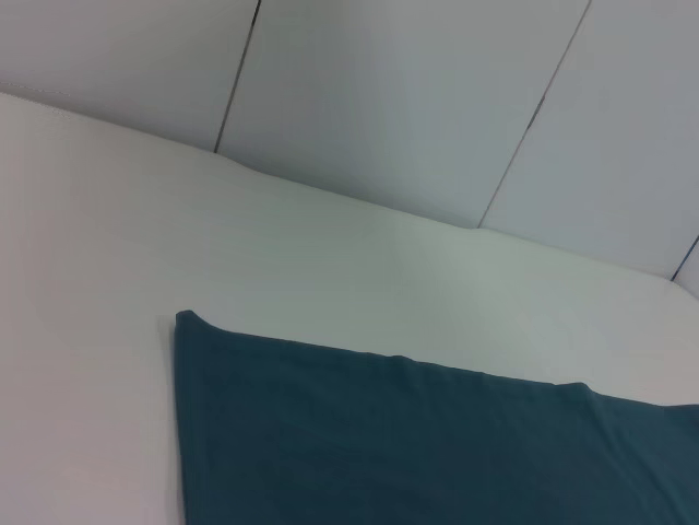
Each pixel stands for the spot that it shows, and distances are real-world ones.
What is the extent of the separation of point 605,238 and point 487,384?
1.841 feet

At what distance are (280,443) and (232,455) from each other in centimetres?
3.5

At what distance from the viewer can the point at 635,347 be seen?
30.60 inches

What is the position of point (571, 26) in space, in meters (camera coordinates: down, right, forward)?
(-0.305, 0.291, 0.853)

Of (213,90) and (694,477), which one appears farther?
(213,90)

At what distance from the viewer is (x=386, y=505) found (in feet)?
1.292

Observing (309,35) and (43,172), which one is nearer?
(43,172)

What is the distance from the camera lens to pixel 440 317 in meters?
0.652

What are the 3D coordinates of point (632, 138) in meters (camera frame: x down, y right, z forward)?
(-0.183, 0.413, 0.954)

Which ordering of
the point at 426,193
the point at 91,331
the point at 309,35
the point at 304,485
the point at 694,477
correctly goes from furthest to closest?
the point at 426,193
the point at 309,35
the point at 694,477
the point at 91,331
the point at 304,485

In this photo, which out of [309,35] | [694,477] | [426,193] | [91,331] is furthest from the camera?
[426,193]

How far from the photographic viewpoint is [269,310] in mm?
542

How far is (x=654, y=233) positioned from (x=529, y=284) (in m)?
0.344

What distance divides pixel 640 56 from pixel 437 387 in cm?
61.5

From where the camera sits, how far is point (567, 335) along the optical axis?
0.734 m

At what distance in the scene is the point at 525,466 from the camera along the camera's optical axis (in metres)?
0.482

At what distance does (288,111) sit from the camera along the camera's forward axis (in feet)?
2.697

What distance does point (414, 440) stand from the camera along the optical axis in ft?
1.508

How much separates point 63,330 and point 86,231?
0.144m

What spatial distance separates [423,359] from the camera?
566 mm

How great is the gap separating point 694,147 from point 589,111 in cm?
19.5

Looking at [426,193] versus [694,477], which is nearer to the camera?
[694,477]

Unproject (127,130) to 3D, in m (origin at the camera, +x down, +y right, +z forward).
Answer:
(-0.160, -0.252, 0.785)
